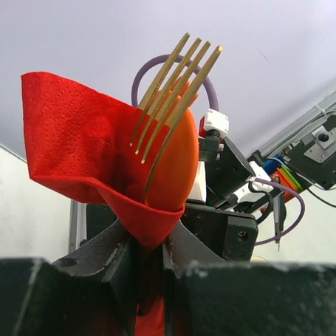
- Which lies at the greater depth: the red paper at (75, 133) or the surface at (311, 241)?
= surface at (311, 241)
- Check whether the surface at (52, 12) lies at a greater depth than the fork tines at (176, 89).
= Yes.
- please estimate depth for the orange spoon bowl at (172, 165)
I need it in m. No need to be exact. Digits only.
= 0.09
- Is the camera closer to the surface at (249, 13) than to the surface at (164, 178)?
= No.
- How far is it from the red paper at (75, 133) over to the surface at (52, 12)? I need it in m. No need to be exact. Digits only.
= 0.55
